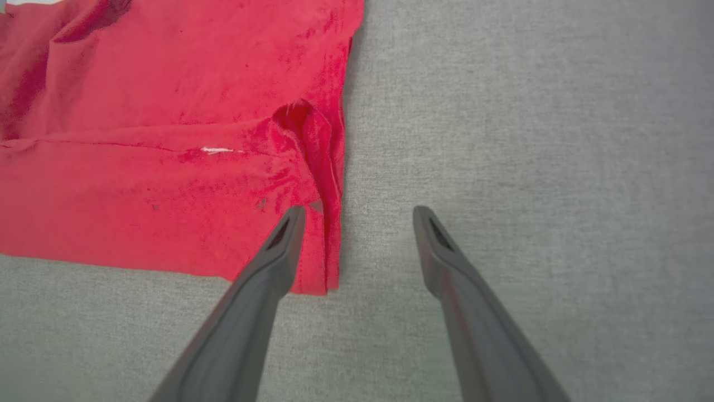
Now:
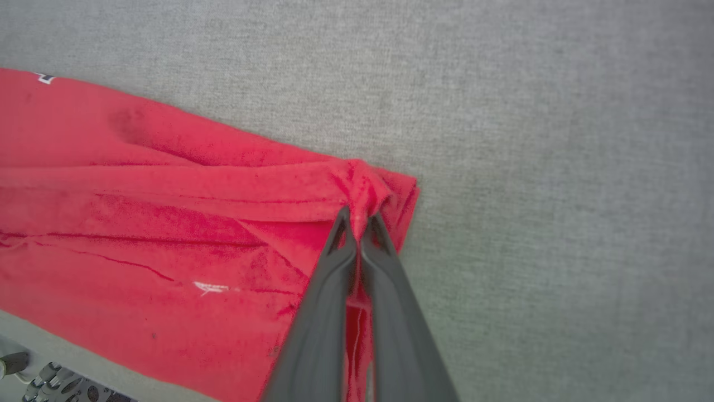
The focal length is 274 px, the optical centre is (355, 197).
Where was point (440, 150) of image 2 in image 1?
[389, 152]
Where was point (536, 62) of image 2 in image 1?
[454, 81]
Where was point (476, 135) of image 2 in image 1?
[415, 138]
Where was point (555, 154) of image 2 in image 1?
[477, 146]
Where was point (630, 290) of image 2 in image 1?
[555, 246]
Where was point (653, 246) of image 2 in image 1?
[566, 208]
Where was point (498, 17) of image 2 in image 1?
[422, 52]
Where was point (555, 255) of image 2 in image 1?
[490, 225]
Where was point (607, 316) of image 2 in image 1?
[541, 271]
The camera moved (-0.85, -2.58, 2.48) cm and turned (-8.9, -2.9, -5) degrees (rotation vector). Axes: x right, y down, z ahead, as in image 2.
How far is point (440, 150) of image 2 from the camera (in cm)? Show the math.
In image 1: (389, 152)
Lens distortion: small
Without the rotation = (389, 152) rotated by (8.9, 2.9, 5) degrees = (411, 110)
Shift in y = 110 - 150 = -40 px
Pixels from centre = 110 - 197 = -87 px
Depth = (focal length · move down - pixels from centre · move ahead) / shift = (274 · (-2.58) - (-87) · 2.48) / (-40) = (-706.92 - (-215.76)) / (-40) = -491.16 / (-40) = 12.3 cm
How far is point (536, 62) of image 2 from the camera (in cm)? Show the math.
In image 1: (454, 81)
Lens distortion: small
Without the rotation = (454, 81) rotated by (8.9, 2.9, 5) degrees = (492, 35)
Shift in x = 492 - 536 = -44 px
Pixels from centre = 492 - 355 = 137 px
Depth = (focal length · move right - pixels from centre · move ahead) / shift = (274 · (-0.85) - 137 · 2.48) / (-44) = (-232.9 - 339.76) / (-44) = -572.66 / (-44) = 13.0 cm
